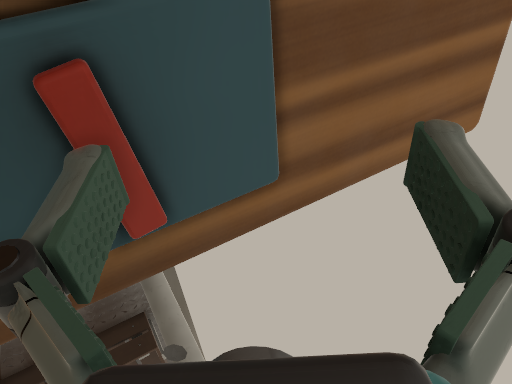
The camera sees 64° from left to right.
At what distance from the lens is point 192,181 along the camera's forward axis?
0.215m

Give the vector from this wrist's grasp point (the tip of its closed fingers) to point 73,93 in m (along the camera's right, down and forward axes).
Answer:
(-0.069, -0.026, 0.012)

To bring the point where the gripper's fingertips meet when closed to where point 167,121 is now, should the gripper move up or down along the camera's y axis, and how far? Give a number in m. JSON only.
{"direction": "up", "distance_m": 0.023}

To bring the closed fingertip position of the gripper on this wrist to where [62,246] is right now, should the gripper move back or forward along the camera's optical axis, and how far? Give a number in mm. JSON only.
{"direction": "back", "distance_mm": 36}

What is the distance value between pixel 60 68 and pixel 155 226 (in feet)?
0.284

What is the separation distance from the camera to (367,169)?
30.6cm

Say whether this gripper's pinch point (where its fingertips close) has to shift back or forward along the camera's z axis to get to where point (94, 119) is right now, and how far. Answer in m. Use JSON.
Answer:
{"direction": "forward", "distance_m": 0.021}

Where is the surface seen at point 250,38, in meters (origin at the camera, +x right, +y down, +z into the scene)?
(-0.002, -0.070, 0.185)

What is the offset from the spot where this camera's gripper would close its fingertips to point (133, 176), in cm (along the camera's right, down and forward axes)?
(-5.6, 0.3, 4.4)

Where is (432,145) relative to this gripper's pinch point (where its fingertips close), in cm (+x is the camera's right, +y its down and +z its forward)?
(4.8, -0.3, -2.0)

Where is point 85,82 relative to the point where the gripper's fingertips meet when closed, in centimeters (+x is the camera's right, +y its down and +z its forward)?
(-6.4, -3.0, 1.2)

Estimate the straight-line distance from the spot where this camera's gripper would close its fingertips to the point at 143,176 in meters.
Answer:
0.071

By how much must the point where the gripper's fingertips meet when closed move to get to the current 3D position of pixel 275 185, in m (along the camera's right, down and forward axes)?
(0.011, 0.006, 0.130)

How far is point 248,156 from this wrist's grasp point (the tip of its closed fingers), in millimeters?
89

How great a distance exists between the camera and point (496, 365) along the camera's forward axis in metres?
0.077

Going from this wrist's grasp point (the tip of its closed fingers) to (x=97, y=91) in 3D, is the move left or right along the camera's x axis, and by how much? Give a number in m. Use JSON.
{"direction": "left", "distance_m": 0.061}

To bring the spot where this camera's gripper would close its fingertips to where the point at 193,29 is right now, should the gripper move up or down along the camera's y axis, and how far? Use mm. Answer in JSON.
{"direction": "up", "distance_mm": 58}

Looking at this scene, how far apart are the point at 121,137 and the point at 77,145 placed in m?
0.017

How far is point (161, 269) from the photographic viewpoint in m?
0.258
